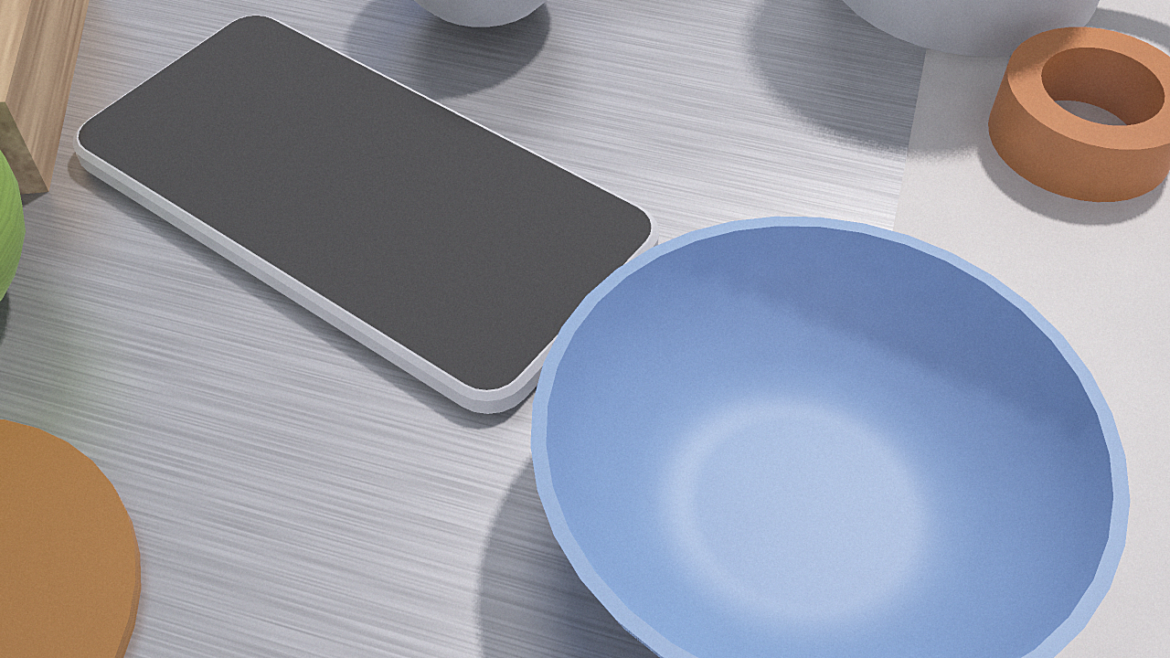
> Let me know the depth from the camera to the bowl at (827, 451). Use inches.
Somewhere near 10.4 in.
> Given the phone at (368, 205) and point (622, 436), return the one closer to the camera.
Point (622, 436) sits closer.
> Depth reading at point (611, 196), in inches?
12.1 in, roughly.
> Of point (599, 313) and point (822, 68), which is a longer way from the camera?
The more distant is point (822, 68).
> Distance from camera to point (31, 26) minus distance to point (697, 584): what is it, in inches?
Roughly 2.9 in farther from the camera.
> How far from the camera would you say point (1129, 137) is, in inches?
Somewhere near 12.1 in.
